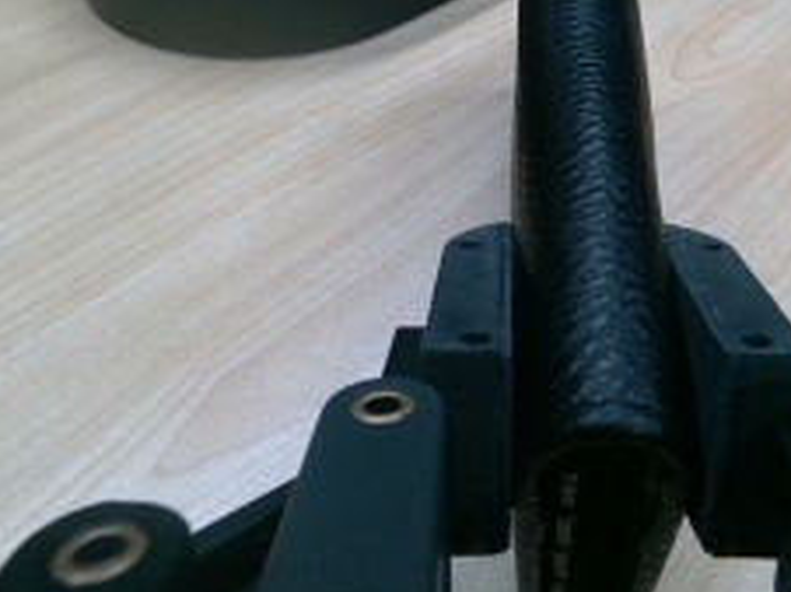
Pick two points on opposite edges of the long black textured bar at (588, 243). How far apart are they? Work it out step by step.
Actual size ~ 1.8 cm
Edge pixels: (519, 243), (663, 243)
Size in pixels = 663 - 519 = 144 px
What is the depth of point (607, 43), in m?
0.123
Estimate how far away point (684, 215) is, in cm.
22.4
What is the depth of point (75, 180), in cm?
22.1
